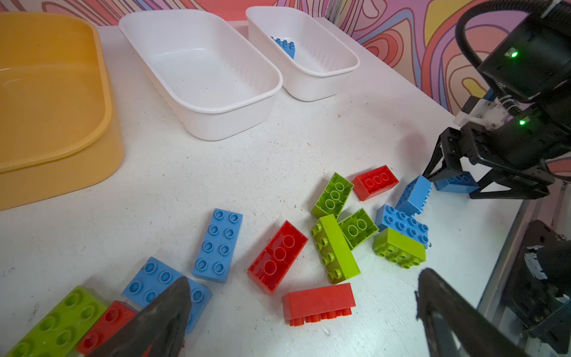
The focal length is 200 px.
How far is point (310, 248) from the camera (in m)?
0.241
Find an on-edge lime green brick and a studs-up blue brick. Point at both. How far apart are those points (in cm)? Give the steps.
On-edge lime green brick: pixel (337, 259), depth: about 20.8 cm
Studs-up blue brick: pixel (217, 249), depth: about 19.8 cm
Offset in the image plane: about 12.3 cm
Depth offset = 20.8 - 19.8 = 1.0 cm
Distance = sqrt(offset in the image plane^2 + depth offset^2) = sqrt(12.3^2 + 1.0^2) = 12.3 cm
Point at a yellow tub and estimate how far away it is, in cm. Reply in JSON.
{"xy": [62, 150], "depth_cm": 16.9}
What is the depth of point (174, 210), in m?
0.229
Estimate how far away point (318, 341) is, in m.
0.192
